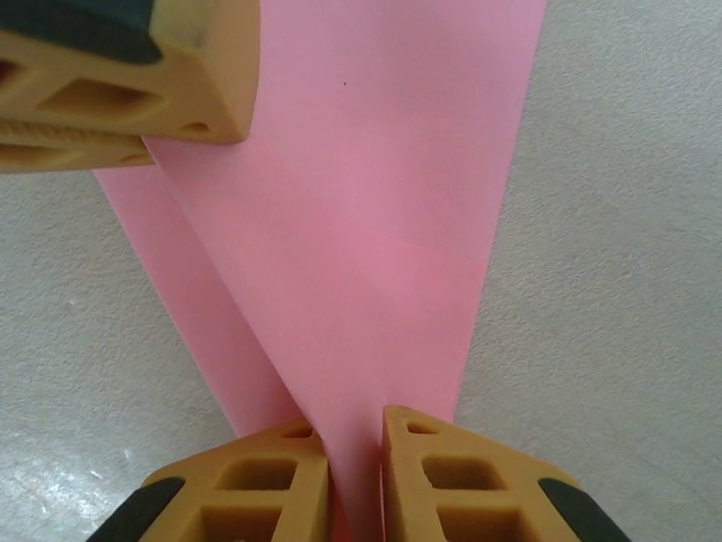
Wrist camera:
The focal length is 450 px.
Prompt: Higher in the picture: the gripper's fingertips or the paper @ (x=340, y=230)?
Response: the paper @ (x=340, y=230)

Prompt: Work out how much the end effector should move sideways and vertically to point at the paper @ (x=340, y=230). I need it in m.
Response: left 0.005 and up 0.033

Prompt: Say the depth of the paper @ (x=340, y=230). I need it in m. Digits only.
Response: 0.104

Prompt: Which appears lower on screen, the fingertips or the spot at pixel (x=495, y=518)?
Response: the spot at pixel (x=495, y=518)

